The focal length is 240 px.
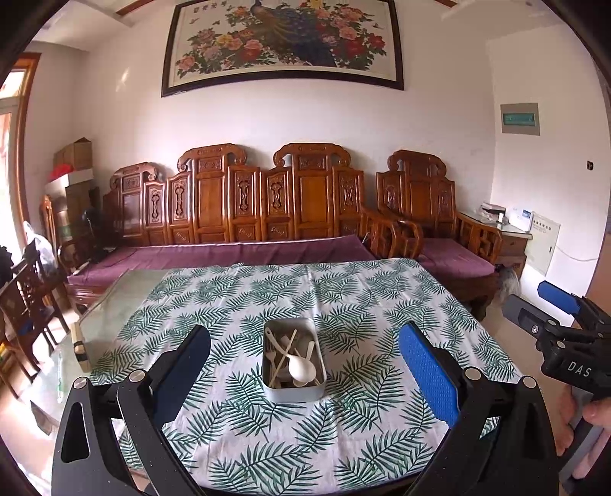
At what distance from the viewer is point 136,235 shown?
1.484 meters

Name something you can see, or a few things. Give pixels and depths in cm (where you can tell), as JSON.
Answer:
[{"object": "long carved wooden bench", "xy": [244, 198], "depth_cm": 151.1}, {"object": "framed peacock-and-peony painting", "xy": [283, 42]}, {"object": "pale utensils", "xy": [301, 368], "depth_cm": 43.1}, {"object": "tablecloth", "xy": [367, 305], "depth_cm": 70.2}, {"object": "matching armchair", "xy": [420, 214], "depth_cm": 159.6}, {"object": "grey tray", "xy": [295, 393], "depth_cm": 38.4}]

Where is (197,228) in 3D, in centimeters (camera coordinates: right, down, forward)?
(-75.8, -21.9, 152.1)

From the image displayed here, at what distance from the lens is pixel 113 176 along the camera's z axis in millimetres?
1364

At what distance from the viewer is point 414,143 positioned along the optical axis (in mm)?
1498

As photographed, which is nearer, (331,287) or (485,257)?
(331,287)

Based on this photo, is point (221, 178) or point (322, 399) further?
point (221, 178)

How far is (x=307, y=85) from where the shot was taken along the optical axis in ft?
4.286

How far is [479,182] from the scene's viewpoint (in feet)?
5.324

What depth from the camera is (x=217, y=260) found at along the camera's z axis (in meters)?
1.261

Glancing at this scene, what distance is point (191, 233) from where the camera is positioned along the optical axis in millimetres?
1521

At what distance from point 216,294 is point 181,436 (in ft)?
1.665

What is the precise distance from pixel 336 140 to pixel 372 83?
55.1cm

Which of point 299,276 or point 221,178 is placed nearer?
point 299,276

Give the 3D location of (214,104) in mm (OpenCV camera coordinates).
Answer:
(-641, -1099, 1303)

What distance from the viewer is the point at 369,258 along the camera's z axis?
4.159 ft

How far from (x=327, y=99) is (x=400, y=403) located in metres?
1.710

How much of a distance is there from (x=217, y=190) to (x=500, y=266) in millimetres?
2155
